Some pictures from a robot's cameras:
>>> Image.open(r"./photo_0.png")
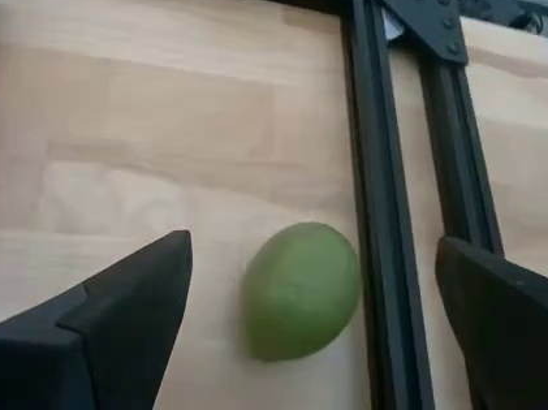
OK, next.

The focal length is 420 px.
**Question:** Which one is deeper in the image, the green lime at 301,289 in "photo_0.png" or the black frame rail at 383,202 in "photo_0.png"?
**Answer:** black frame rail

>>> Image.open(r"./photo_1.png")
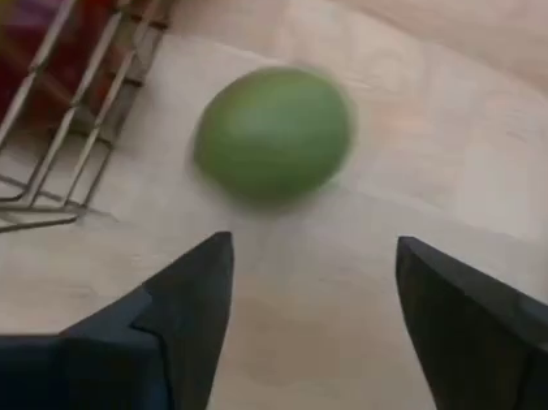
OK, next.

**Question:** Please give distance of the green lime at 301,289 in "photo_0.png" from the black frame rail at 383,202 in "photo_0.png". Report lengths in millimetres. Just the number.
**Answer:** 75

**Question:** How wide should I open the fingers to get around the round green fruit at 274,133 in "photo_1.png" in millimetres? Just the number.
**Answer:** 56

